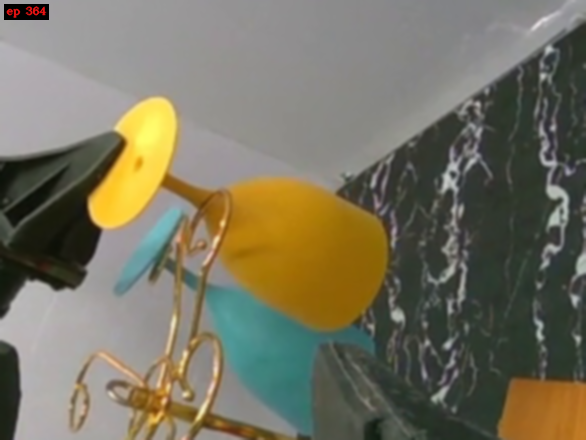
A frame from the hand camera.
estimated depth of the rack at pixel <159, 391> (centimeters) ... 42.5
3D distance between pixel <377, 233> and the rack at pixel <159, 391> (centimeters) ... 16.1
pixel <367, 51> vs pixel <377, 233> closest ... pixel <377, 233>
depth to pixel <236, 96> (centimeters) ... 100.8
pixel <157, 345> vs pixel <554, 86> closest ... pixel <554, 86>
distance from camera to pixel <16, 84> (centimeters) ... 95.1
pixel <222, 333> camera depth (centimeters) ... 54.4
